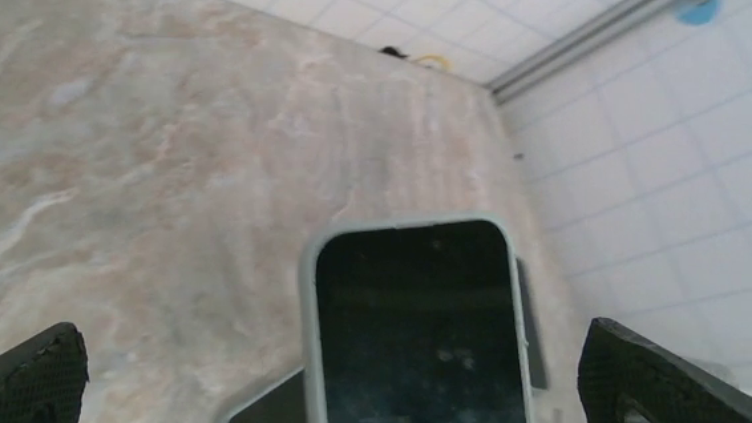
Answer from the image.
Q1. How far is the phone seen at column 420, row 387 from me, looking through this camera? [inches] Roughly is fine. Reply in plain English.
A1. In this image, the depth of the phone seen at column 420, row 387 is roughly 6 inches.

